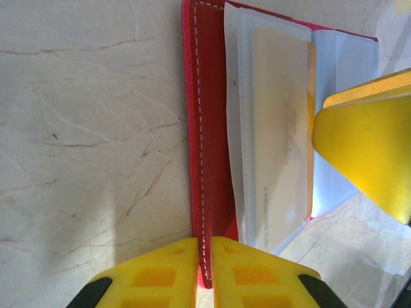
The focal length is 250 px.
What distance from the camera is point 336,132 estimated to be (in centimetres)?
8.1

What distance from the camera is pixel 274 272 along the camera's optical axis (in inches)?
2.59

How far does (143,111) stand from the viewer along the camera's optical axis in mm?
75

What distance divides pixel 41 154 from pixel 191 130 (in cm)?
4.3

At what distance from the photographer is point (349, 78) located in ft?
0.447

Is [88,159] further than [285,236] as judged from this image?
No

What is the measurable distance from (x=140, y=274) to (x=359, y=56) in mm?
156

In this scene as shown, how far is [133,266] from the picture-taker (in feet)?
0.224

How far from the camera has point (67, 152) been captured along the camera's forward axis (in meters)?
0.064

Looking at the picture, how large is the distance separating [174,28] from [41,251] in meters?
0.073

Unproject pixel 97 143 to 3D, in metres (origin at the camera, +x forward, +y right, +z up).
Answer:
(0.068, -0.028, 0.003)

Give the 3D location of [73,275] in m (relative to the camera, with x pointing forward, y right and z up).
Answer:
(0.068, -0.035, -0.033)

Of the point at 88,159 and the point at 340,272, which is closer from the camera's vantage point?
the point at 88,159

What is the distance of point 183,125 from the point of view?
8.5cm

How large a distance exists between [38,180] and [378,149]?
89mm

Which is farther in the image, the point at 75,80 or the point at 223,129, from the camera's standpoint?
the point at 223,129

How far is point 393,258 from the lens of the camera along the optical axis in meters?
0.296
